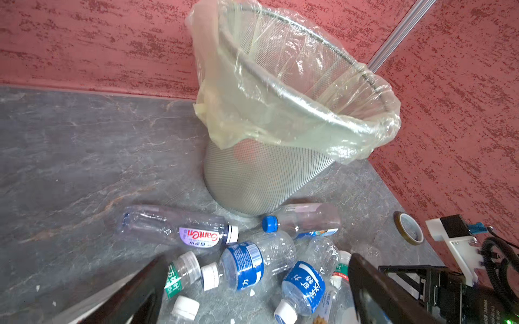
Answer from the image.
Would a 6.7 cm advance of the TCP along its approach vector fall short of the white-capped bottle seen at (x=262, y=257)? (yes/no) yes
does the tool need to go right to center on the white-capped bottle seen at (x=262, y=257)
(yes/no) yes
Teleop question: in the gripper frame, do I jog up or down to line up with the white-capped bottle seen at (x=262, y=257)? down
